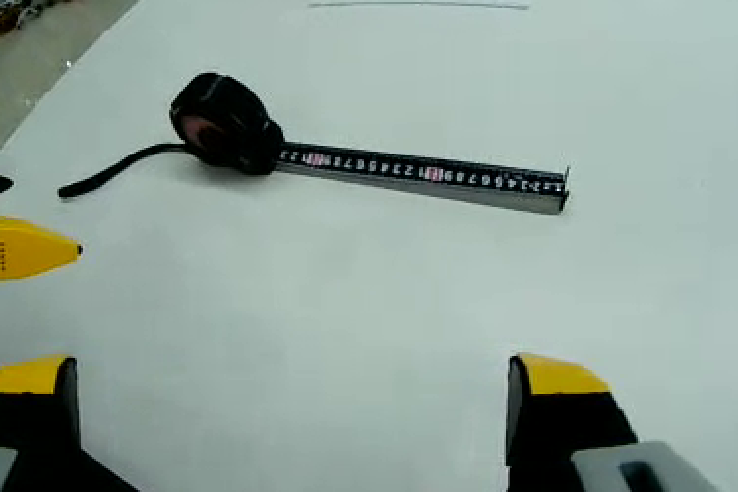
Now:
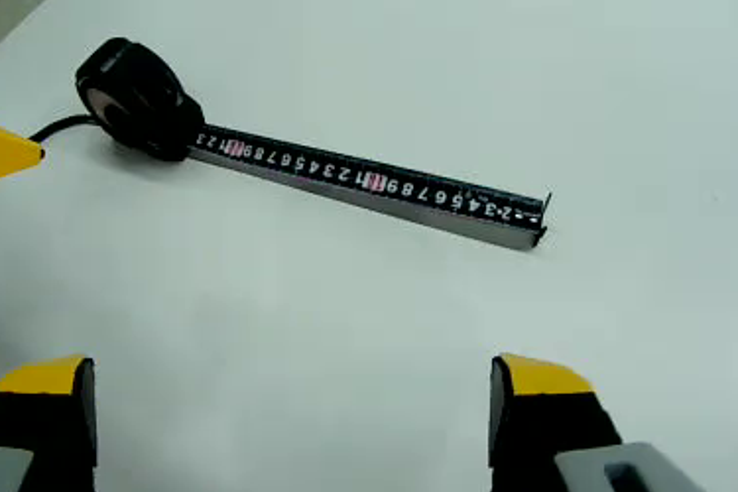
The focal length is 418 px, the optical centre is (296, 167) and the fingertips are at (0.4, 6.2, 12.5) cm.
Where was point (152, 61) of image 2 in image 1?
[243, 91]
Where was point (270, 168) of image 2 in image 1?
[347, 172]
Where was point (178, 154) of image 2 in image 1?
[265, 168]
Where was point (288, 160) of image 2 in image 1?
[362, 164]
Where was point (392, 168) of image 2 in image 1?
[446, 162]
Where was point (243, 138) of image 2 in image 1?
[321, 151]
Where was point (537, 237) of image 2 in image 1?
[562, 202]
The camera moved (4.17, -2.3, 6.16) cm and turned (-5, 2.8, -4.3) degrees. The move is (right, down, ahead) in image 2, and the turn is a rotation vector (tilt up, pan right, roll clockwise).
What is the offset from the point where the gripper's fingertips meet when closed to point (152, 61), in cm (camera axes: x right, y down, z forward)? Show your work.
Same point in image 1: (243, 91)
Lens distortion: too large to triangulate
Depth ≈ 26.1 cm
Right of the camera ≈ -9.6 cm
Down from the camera ≈ -7.0 cm
Offset = (right, down, depth) - fingertips = (-9.6, -7.0, 26.1) - (0.4, 6.2, 12.5) = (-10.0, -13.2, 13.6) cm
Between the fingers? no
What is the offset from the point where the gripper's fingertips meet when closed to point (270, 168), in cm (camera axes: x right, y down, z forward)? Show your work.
Same point in image 1: (347, 172)
Lens distortion: small
Without the rotation = (347, 172) rotated by (5, -2.8, 4.3) degrees = (327, 139)
Disparity in x = 327 - 270 = 57 px
Pixels from centre = 327 - 296 = 31 px
Depth = (focal length * move right - pixels from centre * move ahead) / disparity = (418 * 4.17 - 31 * 6.16) / 57 = (1743.06 - 190.96) / 57 = 1552.1 / 57 = 27.2 cm
Right of the camera = (x - centre x) * depth / focal length = (270 - 296) * 27.2 / 418 = -1.7 cm
Down from the camera = (y - centre y) * depth / focal length = (168 - 167) * 27.2 / 418 = 0.1 cm
Offset = (right, down, depth) - fingertips = (-1.7, 0.1, 27.2) - (0.4, 6.2, 12.5) = (-2.1, -6.1, 14.7) cm
Between the fingers? no
